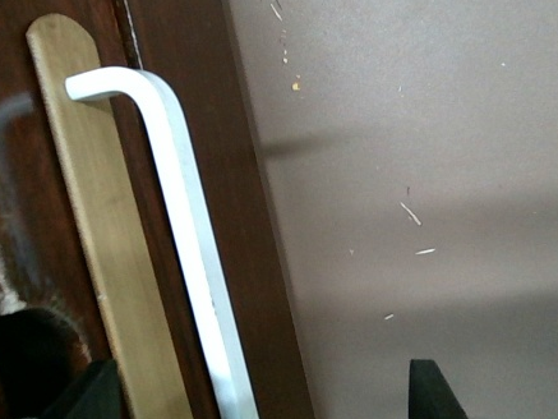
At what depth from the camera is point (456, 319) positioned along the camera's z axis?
0.29 m

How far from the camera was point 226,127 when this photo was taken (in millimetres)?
264

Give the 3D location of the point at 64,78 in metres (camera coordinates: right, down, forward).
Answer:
(-0.066, -0.040, 0.152)

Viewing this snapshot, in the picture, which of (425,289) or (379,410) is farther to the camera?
(379,410)

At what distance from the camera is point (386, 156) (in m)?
0.28

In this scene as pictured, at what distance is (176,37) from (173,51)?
0.036 ft

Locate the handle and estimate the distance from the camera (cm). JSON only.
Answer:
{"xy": [183, 219], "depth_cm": 15.2}

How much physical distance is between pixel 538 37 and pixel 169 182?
0.685 feet

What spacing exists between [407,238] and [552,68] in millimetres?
119

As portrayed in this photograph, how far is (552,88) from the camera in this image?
0.25 metres

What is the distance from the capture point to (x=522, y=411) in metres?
0.29

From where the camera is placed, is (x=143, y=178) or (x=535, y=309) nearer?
(x=143, y=178)

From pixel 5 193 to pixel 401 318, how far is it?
23.6cm

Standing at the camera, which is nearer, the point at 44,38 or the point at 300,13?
the point at 44,38

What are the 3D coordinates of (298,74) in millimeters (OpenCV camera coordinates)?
(11, -80, 289)

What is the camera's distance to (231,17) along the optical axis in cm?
29.3

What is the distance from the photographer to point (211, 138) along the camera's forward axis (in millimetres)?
243

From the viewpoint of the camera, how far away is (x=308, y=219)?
30.6cm
